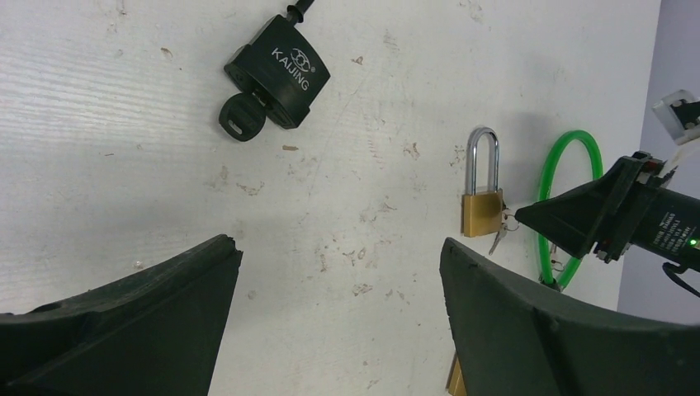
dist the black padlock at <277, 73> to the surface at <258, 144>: 5.2 cm
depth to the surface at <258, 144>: 24.8 cm
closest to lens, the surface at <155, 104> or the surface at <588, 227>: The surface at <155, 104>
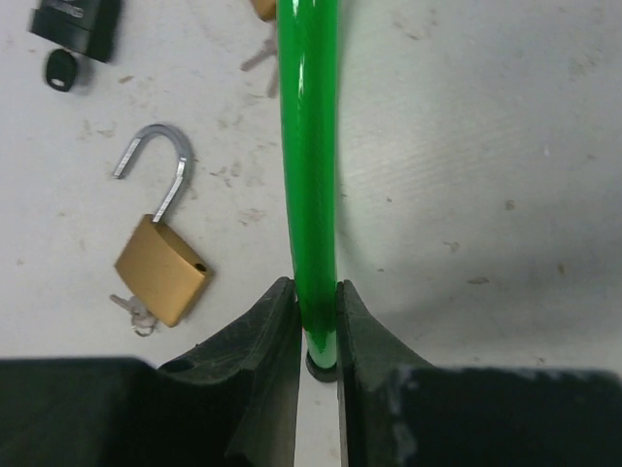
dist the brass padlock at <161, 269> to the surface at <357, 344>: 23.8 cm
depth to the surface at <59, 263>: 35.9 cm
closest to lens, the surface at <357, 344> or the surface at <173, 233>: The surface at <357, 344>
